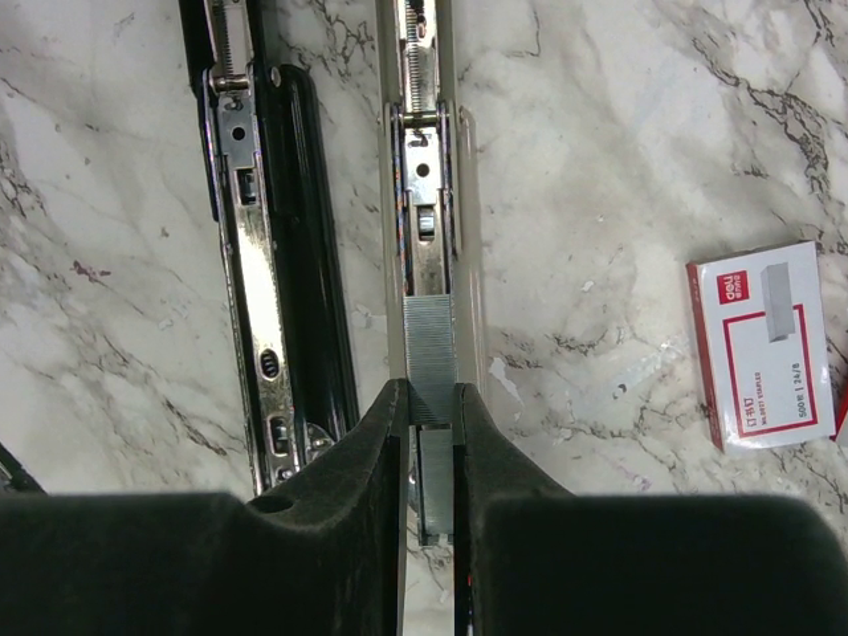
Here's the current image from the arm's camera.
Please estimate the real-world length of the small white-and-red box, taking its longest visible dimension. Tell me briefly.
6.8cm.
Planning a pinch grasp: is the small white-and-red box narrower than the 8.4cm finger gap? True or false?
true
Find the depth of the small white-and-red box. Tell me briefly.
Estimated at 19.0cm.
